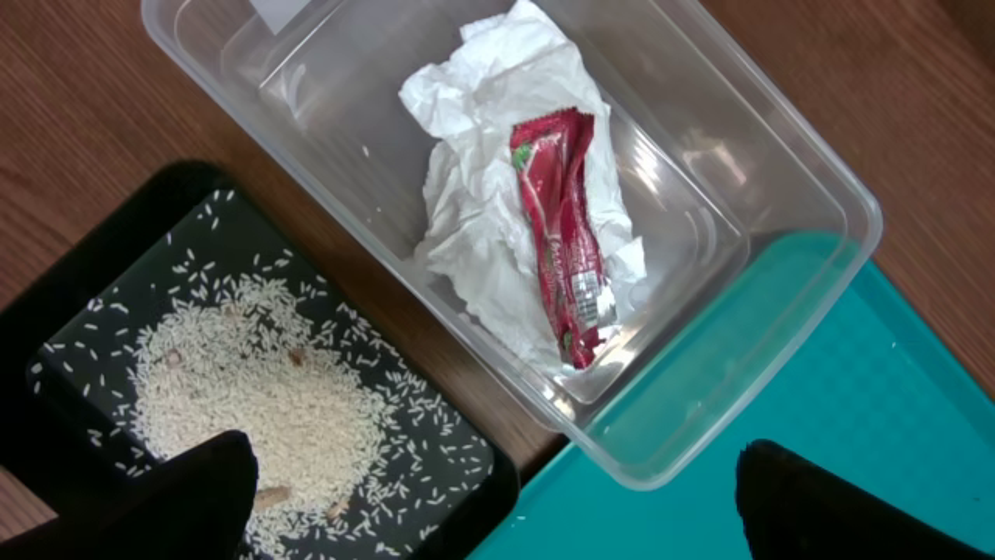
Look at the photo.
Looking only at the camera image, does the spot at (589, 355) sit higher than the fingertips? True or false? true
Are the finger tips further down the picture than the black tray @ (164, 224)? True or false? true
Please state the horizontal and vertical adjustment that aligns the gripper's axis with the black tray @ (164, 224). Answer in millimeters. 200 mm left, 28 mm down
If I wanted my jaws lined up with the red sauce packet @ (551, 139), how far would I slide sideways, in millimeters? 28 mm right
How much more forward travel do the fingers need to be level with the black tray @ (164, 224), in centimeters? ~21.2 cm
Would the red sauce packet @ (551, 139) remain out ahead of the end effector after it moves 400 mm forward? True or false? false
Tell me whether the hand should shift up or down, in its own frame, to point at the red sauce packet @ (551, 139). up
